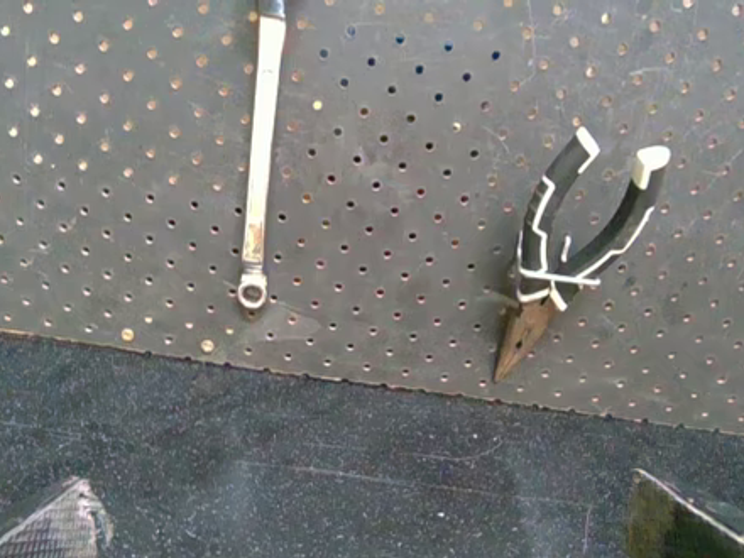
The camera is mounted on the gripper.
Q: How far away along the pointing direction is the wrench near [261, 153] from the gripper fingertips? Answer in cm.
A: 23.5
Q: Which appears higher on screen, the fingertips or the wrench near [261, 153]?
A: The wrench near [261, 153]
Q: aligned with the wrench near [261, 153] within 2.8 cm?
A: No
